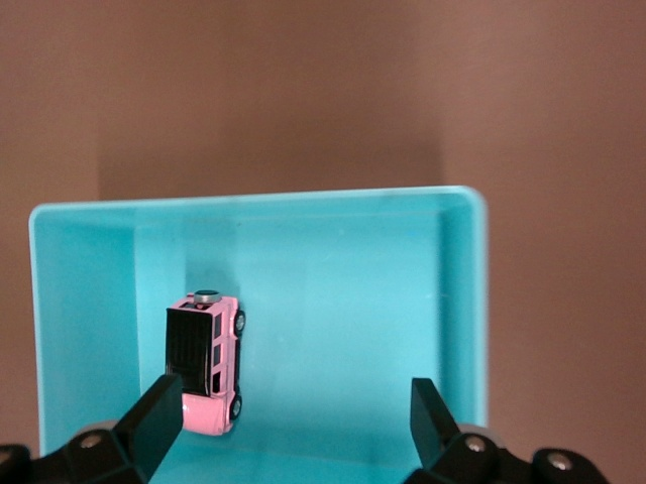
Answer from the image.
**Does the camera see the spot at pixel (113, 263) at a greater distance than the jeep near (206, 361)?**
yep

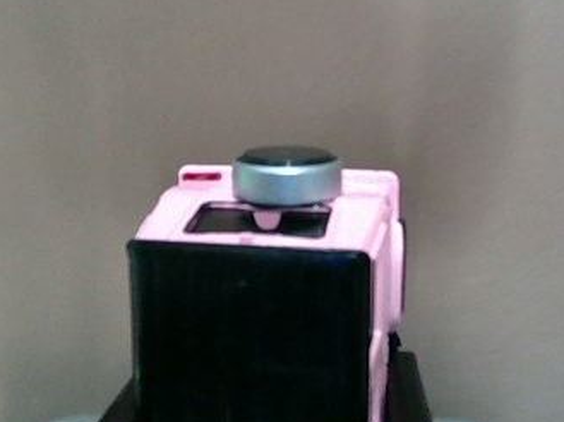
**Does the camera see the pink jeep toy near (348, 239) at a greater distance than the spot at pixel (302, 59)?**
nope

